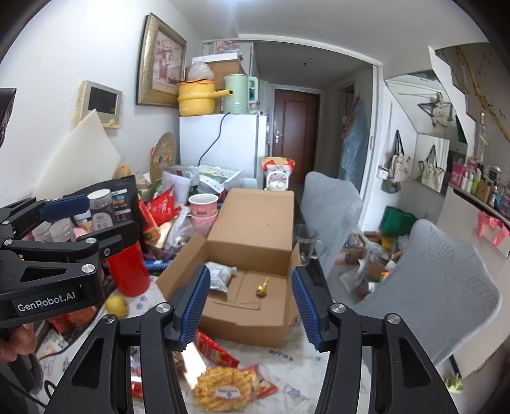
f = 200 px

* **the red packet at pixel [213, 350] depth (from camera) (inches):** 11.1
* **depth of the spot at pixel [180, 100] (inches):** 36.0
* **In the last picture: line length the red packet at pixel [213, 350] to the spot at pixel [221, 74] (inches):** 52.8
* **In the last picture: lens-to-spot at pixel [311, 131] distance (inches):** 139.0
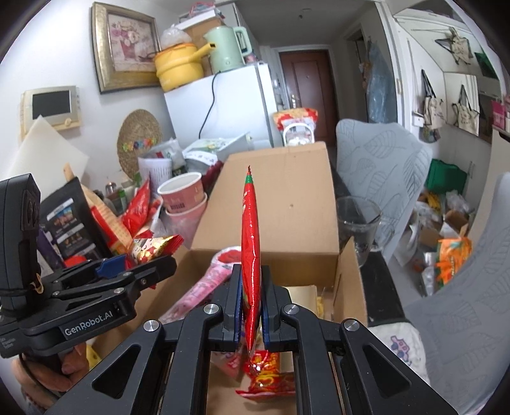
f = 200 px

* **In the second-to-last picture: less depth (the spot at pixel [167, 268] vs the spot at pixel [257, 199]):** spot at pixel [167, 268]
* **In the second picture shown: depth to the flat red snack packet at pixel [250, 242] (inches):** 3.8
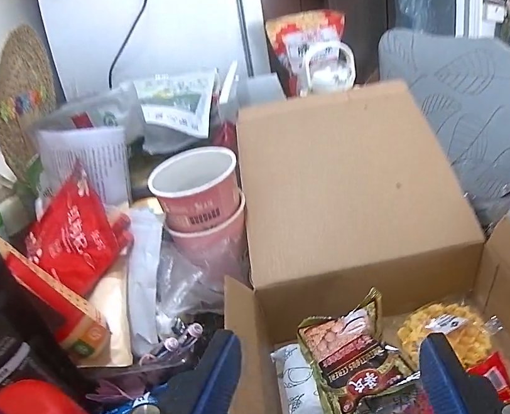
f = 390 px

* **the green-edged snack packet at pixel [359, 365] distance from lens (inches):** 10.3
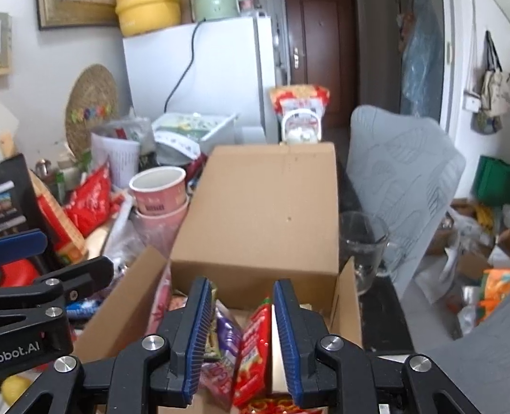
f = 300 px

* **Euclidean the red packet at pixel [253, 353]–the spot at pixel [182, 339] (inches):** 9.1
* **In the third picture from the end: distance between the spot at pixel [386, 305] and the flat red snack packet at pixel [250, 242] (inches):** 10.9
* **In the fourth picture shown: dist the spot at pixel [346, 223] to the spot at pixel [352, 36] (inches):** 142.3
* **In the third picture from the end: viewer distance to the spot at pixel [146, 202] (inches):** 16.1
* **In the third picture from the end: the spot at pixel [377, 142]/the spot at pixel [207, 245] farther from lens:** spot at pixel [377, 142]
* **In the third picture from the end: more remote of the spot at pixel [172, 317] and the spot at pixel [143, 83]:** spot at pixel [143, 83]
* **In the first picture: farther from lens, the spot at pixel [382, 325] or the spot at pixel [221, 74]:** spot at pixel [221, 74]
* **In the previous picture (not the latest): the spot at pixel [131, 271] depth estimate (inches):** 14.8
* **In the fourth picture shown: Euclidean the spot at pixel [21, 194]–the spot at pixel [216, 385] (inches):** 14.4
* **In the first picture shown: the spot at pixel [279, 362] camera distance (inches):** 11.5
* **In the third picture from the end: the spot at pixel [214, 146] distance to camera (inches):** 24.5
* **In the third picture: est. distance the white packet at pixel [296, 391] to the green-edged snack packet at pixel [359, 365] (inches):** 2.5
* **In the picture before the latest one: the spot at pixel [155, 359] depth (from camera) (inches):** 13.4
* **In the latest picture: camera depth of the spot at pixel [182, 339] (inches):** 3.3
